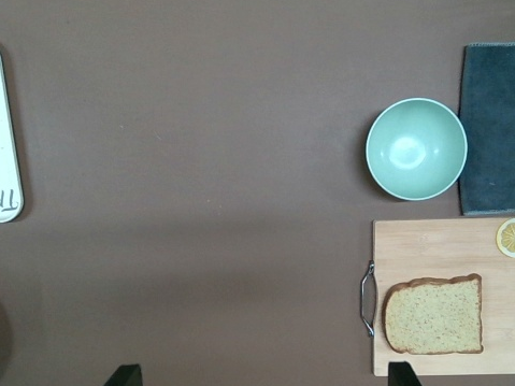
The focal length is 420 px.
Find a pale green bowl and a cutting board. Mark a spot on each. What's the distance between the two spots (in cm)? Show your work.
Pale green bowl: pixel (416, 146), depth ≈ 58.0 cm
Cutting board: pixel (445, 248), depth ≈ 60.1 cm
Difference in the image plane ≈ 15.2 cm
Depth difference = 60.1 - 58.0 = 2.1 cm
Total distance = √(difference in the image plane² + depth difference²) = √(15.2² + 2.1²) = 15.3 cm
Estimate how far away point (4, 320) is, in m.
0.634
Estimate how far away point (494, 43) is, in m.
0.569
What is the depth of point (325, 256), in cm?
61.3
